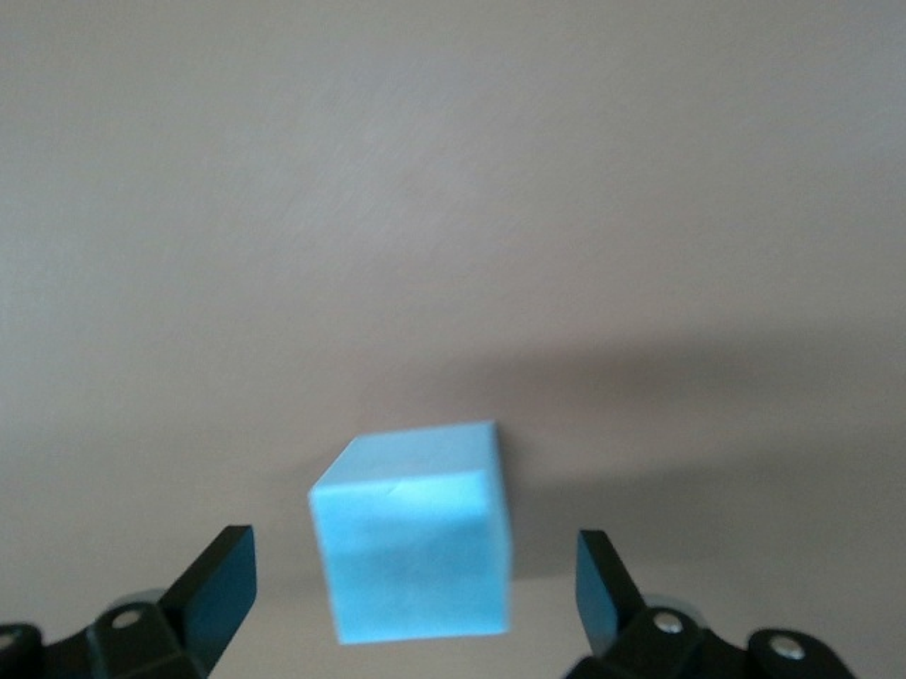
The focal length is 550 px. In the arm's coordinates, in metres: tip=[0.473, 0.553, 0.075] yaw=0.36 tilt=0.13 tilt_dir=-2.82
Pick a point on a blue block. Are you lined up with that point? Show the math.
Blue block: at (415, 529)
Spot straight below the gripper: (427, 524)
Gap right in the image: about -0.004 m
Gap up in the image: about -0.002 m
Image right, in the arm's axes = (cos(yaw), sin(yaw)) = (cos(0.36), sin(0.36)) = (0.936, 0.352)
Image up, in the arm's axes = (-sin(yaw), cos(yaw)) = (-0.352, 0.936)
Move = gap right * image right + gap up * image up = -0.004 * (0.936, 0.352) + (-0.002) * (-0.352, 0.936) = (-0.003, -0.003) m
New position = tip + move = (0.473, 0.553) + (-0.003, -0.003) = (0.470, 0.550) m
Distance to move = sqrt((-0.003)^2 + (-0.003)^2) = 0.004 m
Lined up (within 0.02 m)? 0.004 < 0.02, so yes
